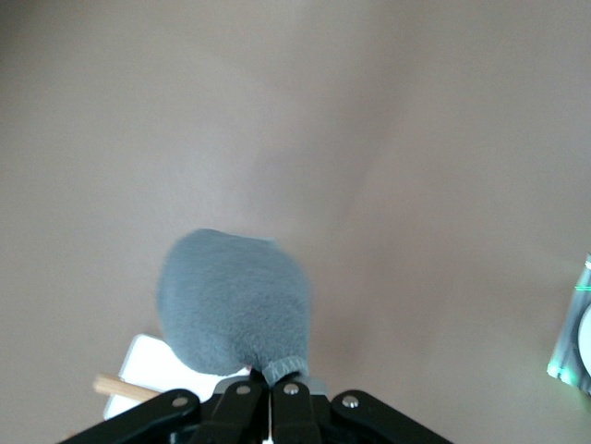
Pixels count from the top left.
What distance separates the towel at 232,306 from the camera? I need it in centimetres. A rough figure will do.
It's about 15 centimetres away.

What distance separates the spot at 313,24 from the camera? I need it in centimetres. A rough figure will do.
It's about 50 centimetres away.

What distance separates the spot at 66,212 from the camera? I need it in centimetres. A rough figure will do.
It's about 43 centimetres away.

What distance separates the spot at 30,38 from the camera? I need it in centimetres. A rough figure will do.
It's about 44 centimetres away.

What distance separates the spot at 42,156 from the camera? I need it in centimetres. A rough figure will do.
It's about 43 centimetres away.

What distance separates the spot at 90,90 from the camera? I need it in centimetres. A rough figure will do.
It's about 45 centimetres away.

